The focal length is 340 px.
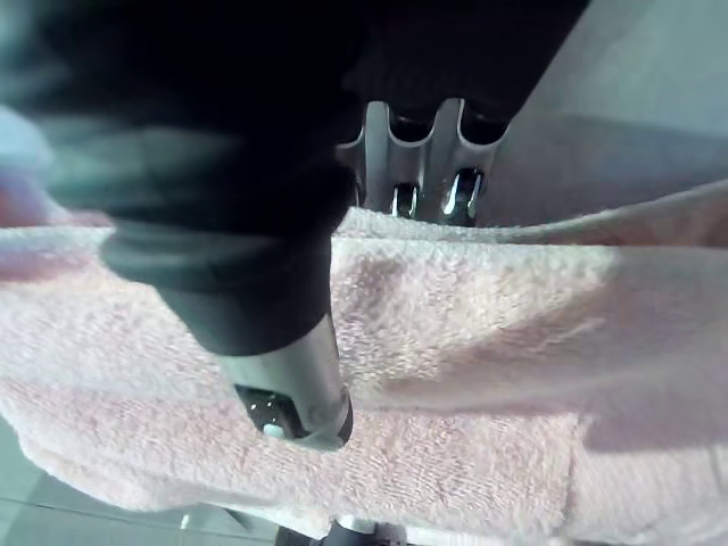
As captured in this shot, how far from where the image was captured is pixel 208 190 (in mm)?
45

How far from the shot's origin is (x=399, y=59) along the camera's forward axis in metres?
0.058

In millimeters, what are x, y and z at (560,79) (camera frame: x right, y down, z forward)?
(66, -66, 109)

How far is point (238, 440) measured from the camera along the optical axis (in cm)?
12.7

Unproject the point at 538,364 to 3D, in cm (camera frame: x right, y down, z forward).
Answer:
(5.2, 2.2, 9.6)

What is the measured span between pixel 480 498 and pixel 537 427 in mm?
33

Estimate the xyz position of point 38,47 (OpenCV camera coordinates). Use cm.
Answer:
(-3.2, -2.4, 3.4)

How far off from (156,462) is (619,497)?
6.75 inches

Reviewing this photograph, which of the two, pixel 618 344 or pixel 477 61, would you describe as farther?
pixel 618 344

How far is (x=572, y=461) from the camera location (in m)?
0.123

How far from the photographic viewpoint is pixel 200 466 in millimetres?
127

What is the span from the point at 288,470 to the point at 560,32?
0.149 metres

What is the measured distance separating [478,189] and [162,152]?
0.112m

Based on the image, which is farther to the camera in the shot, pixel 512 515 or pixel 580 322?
pixel 512 515

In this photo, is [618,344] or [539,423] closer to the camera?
[618,344]

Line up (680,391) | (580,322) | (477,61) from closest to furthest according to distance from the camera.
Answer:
(477,61)
(580,322)
(680,391)

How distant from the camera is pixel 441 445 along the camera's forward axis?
12.5cm

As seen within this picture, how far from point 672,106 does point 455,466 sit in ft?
0.462

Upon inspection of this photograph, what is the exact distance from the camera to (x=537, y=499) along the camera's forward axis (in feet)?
0.408

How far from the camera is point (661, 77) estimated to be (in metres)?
0.104

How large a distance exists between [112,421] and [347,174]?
0.133 metres

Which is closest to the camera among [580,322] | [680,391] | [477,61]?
[477,61]

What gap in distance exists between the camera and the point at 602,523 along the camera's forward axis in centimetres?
12.6
